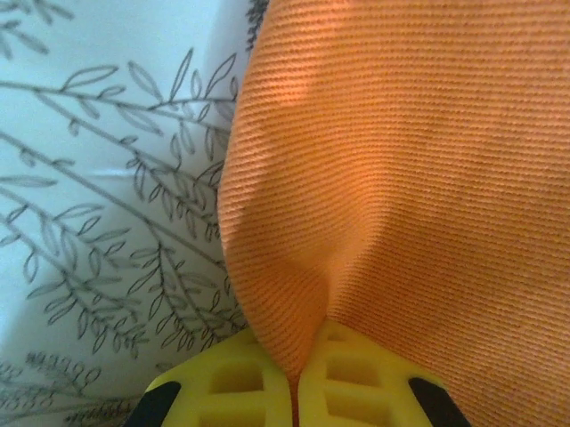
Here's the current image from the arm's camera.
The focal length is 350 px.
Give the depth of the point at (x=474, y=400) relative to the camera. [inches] 3.6 in
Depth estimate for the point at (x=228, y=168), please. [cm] 6.8 cm
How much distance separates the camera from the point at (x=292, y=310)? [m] 0.074 m
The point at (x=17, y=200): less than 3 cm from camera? No
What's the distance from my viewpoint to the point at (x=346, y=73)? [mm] 69 mm
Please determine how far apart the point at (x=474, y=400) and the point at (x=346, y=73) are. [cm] 8.9 cm
